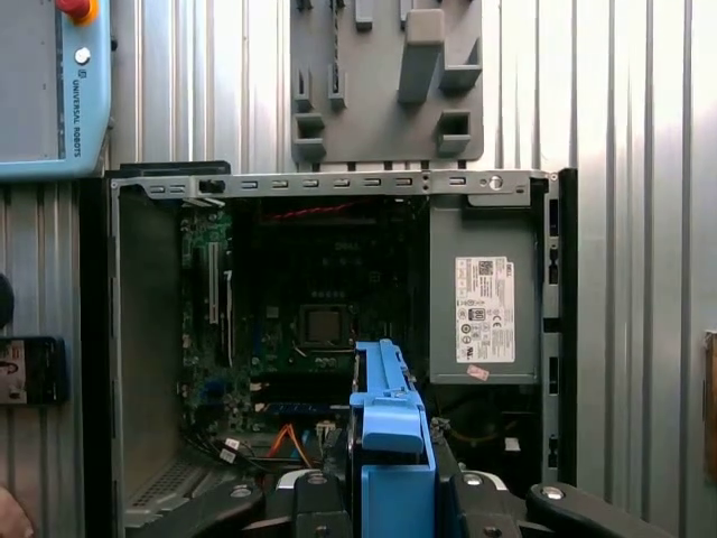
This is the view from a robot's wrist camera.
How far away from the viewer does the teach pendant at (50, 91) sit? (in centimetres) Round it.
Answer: In camera coordinates, the teach pendant at (50, 91) has a depth of 46 cm.
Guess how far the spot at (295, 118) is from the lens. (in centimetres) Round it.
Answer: From where the picture was taken, the spot at (295, 118) is about 44 cm away.
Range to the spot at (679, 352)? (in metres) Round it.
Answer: The spot at (679, 352) lies at roughly 0.47 m from the camera.
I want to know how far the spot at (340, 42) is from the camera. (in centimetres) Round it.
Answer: The distance from the camera to the spot at (340, 42) is 47 cm.
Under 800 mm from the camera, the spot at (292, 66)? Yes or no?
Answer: yes
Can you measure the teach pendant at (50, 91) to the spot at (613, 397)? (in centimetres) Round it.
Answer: Going straight from the teach pendant at (50, 91) to the spot at (613, 397) covers 69 cm.
